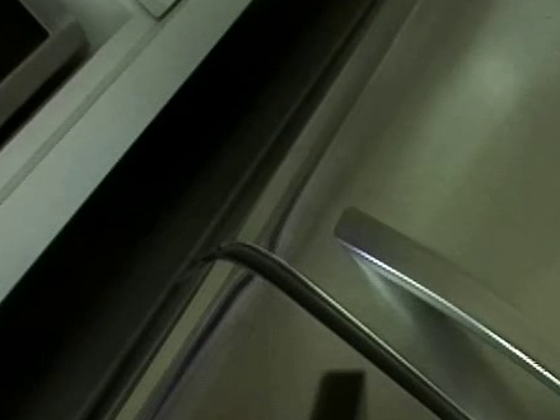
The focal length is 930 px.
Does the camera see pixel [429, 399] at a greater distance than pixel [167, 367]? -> Yes
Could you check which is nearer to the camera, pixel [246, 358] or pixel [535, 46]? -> Pixel [246, 358]
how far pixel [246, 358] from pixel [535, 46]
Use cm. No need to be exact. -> 41 cm
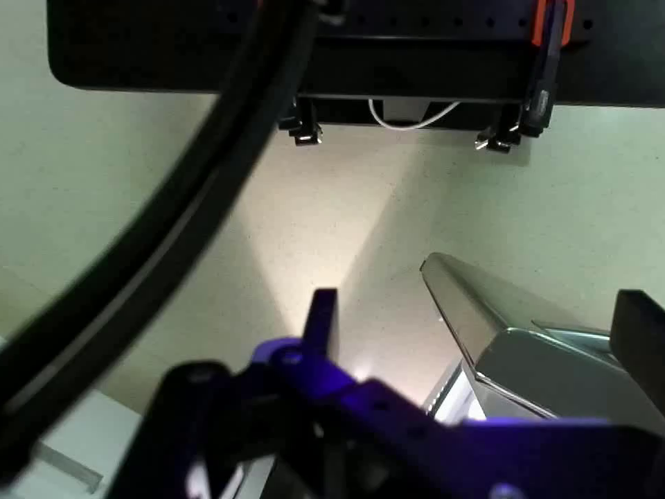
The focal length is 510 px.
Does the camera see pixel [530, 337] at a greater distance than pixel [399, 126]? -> No
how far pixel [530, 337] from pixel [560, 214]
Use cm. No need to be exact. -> 76 cm
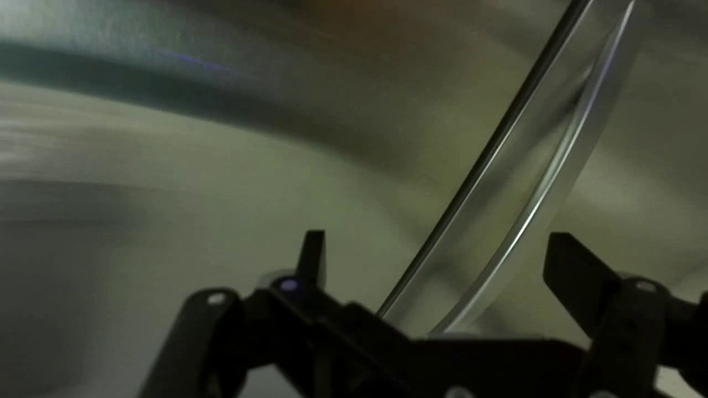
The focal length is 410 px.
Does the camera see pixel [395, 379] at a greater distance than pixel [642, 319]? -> No
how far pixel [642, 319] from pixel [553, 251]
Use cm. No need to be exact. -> 7 cm
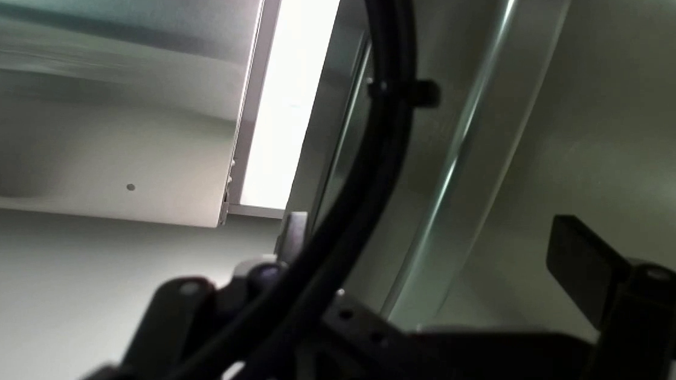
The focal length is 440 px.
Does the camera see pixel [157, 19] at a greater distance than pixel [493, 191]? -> Yes
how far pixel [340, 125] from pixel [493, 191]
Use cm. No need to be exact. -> 9 cm
